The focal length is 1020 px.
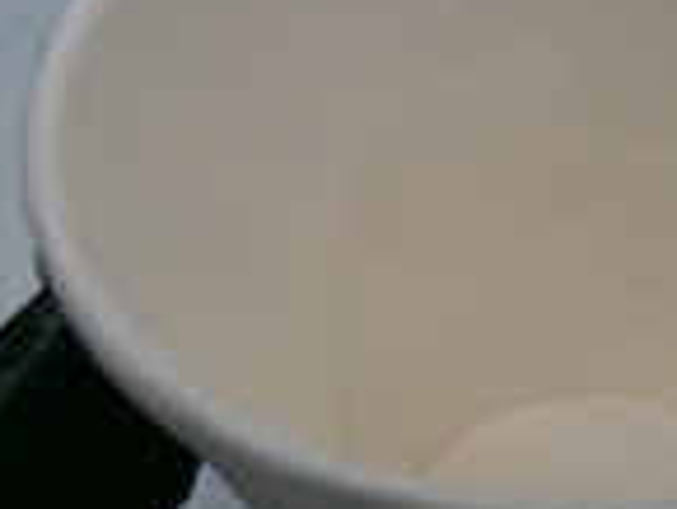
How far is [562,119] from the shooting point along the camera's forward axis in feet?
0.322

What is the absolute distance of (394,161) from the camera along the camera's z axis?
3.81 inches

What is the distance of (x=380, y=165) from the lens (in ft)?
0.315

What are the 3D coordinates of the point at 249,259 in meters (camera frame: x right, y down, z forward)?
(-0.007, 0.000, 0.085)

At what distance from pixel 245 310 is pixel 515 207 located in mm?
33

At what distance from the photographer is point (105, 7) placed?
0.252 ft

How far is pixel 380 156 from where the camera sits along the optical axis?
0.314 feet

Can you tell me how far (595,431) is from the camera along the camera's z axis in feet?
0.417

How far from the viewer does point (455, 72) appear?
9.5 centimetres

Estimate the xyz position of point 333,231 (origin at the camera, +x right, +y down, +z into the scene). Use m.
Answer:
(0.000, -0.002, 0.094)

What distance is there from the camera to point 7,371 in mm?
73

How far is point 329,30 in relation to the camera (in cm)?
8.9

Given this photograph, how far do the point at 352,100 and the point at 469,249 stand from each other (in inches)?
0.85

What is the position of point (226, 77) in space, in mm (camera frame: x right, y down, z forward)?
(-8, -14, 84)
